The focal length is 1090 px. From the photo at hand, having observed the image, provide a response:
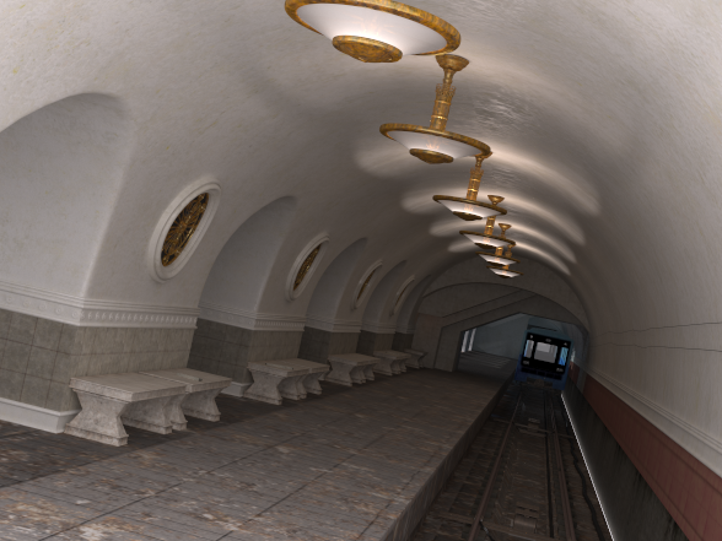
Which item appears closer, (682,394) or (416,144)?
(416,144)

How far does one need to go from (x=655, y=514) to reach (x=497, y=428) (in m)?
17.9

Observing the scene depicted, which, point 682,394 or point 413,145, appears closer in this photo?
point 413,145

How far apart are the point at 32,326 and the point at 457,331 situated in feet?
88.8

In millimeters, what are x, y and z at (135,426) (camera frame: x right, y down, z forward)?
(-2264, 1567, 10876)

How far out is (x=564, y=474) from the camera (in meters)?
21.5

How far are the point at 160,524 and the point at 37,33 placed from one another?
10.7 ft

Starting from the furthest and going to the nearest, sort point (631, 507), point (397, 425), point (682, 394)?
point (397, 425) → point (631, 507) → point (682, 394)

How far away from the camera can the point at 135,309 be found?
1089cm

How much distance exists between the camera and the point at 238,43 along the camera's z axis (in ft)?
28.3

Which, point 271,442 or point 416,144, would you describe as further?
point 271,442

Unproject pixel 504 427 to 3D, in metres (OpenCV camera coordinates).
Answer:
(4.11, 4.52, 31.32)

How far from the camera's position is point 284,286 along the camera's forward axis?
16.7m

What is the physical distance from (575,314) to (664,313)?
2034 centimetres

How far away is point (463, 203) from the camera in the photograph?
14130mm

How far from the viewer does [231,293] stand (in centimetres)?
1566

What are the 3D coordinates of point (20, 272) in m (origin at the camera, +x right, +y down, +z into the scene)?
(-3.08, 0.02, 9.78)

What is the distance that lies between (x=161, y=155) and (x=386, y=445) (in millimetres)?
5495

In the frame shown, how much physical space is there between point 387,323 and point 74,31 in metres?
22.2

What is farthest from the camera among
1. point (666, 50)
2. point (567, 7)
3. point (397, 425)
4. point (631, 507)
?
point (397, 425)

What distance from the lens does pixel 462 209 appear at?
14.3 metres

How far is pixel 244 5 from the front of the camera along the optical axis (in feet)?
26.0

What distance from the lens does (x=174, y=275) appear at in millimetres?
11481
